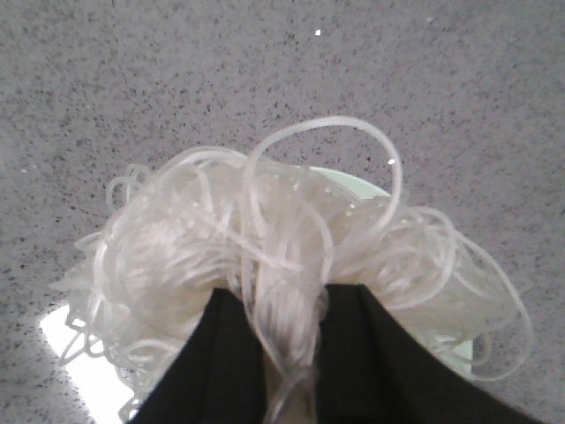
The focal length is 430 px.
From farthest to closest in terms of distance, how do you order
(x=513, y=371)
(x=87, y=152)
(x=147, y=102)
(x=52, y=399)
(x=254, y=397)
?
(x=147, y=102) > (x=87, y=152) > (x=513, y=371) > (x=52, y=399) > (x=254, y=397)

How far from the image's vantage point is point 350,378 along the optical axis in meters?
0.078

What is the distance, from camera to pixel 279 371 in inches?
3.75

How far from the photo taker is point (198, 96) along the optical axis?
312 mm

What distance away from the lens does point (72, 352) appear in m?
0.239

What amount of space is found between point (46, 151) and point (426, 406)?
11.25 inches

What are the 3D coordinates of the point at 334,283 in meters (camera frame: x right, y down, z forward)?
(0.014, 0.020, 0.108)

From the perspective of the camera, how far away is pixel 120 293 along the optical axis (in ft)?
0.423

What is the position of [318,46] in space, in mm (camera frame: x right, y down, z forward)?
(30, -122, 342)

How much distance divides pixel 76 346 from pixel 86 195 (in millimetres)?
90

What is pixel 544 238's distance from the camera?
29.1cm

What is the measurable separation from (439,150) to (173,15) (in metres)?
0.227

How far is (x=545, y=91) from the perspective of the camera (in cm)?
34.4

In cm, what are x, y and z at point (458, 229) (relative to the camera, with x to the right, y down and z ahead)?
(11.8, 1.8, 28.8)

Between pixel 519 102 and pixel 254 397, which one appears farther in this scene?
pixel 519 102

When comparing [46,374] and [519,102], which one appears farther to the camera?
[519,102]

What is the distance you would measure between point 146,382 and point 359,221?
0.087 m

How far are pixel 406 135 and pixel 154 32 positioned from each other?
0.204m

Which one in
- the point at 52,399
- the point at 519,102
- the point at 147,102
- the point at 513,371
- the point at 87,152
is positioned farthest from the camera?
the point at 519,102

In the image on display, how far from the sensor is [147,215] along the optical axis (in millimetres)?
129

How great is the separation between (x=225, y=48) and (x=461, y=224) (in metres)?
0.213

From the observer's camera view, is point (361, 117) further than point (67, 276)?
Yes

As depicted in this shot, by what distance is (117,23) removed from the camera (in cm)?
33.3
